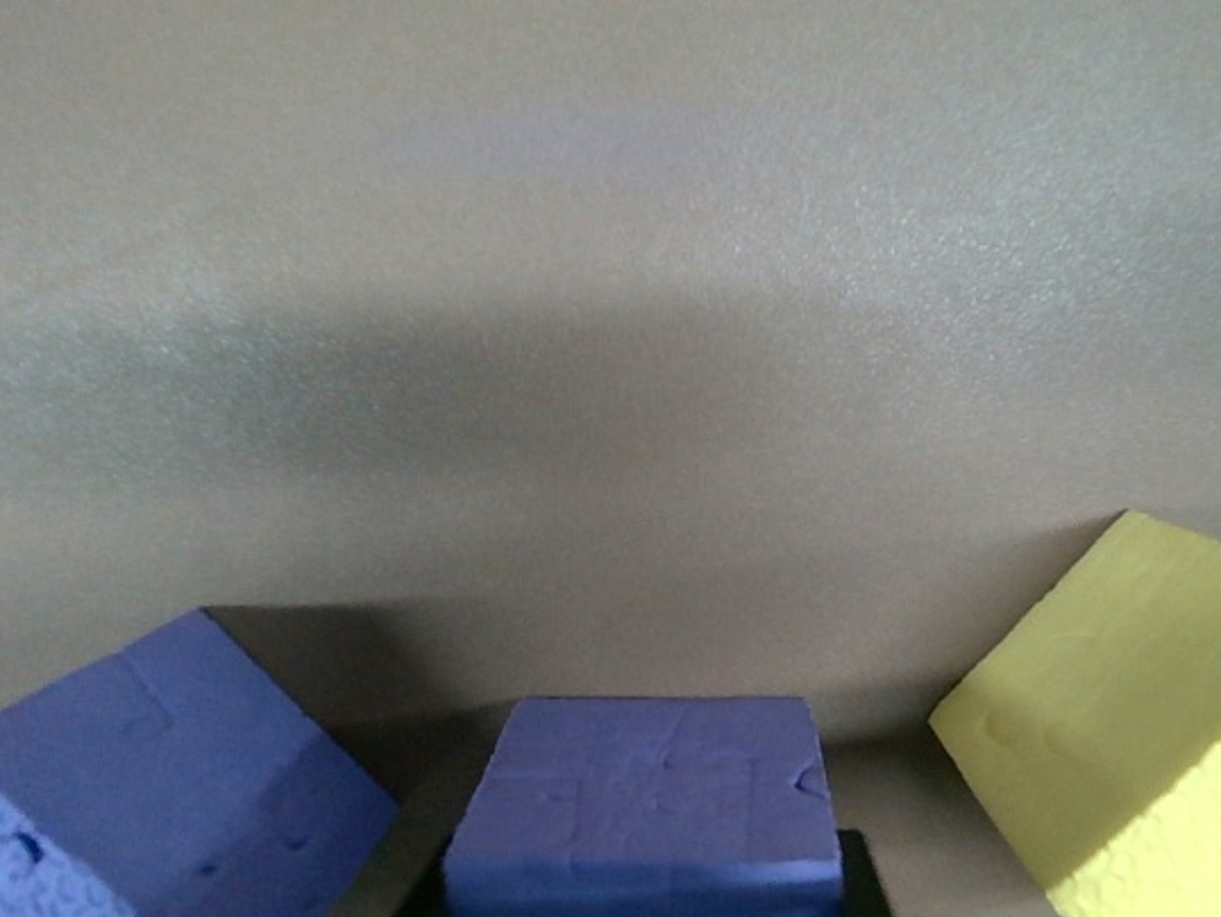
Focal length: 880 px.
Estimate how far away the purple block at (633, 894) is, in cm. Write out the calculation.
Physical size ≈ 5.8 cm
Edge pixels: (445, 894), (843, 894)
Size in the image = 843 - 445 = 398 px
Depth = focal length × physical size / size in the image = 880 × 5.8 / 398 = 12.8 cm
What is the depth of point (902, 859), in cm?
19.1
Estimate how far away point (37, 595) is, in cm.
17.8
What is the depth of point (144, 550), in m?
0.175
